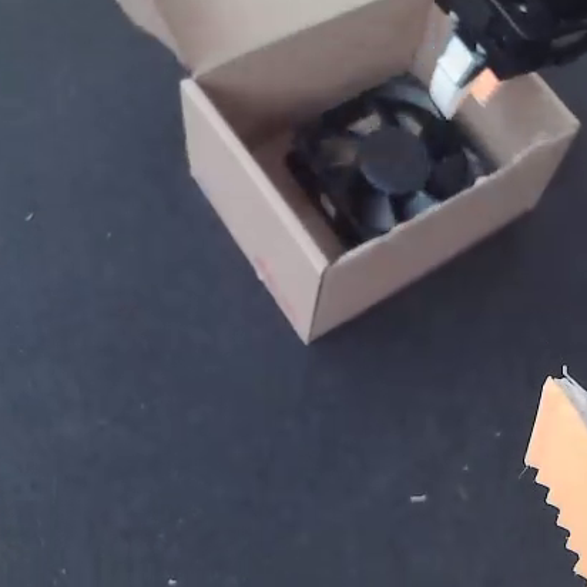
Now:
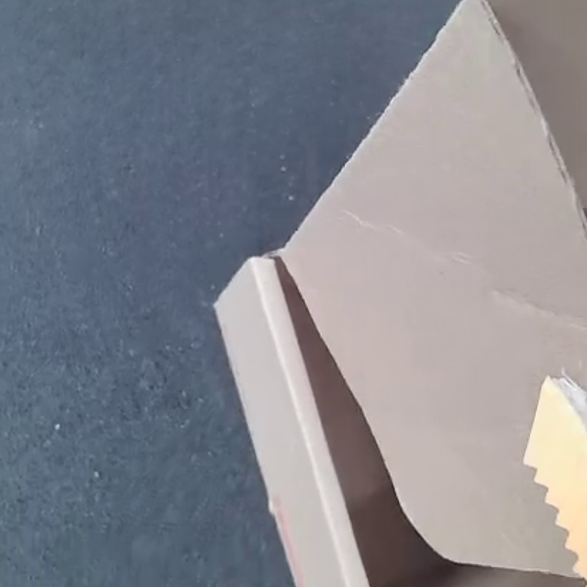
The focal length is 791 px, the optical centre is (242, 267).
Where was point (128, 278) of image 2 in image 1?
[139, 152]
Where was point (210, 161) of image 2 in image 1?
[177, 90]
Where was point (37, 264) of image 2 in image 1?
[85, 156]
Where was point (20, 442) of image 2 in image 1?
[85, 246]
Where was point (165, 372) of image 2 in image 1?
[168, 194]
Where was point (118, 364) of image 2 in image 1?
[140, 194]
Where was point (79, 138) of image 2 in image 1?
[100, 94]
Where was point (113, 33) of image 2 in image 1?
[111, 43]
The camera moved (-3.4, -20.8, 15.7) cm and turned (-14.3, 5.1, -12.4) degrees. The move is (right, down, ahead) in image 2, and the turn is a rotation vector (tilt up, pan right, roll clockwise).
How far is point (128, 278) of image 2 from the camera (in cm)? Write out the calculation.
In image 1: (139, 152)
Lens distortion: small
Corrected for the turn = (139, 152) rotated by (14.3, -5.1, 12.4) degrees = (108, -94)
Disparity in y = -94 - 278 = -372 px
Pixels from centre = -94 - 267 = -361 px
Depth = (focal length * move down - pixels from centre * move ahead) / disparity = (791 * (-20.8) - (-361) * 15.7) / (-372) = (-16452.8 - (-5667.7)) / (-372) = -10785.1 / (-372) = 29.0 cm
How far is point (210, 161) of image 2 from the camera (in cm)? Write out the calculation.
In image 1: (177, 90)
Lens distortion: small
Corrected for the turn = (177, 90) rotated by (14.3, -5.1, 12.4) degrees = (163, -156)
Disparity in y = -156 - 161 = -317 px
Pixels from centre = -156 - 267 = -423 px
Depth = (focal length * move down - pixels from centre * move ahead) / disparity = (791 * (-20.8) - (-423) * 15.7) / (-317) = (-16452.8 - (-6641.1)) / (-317) = -9811.7 / (-317) = 31.0 cm
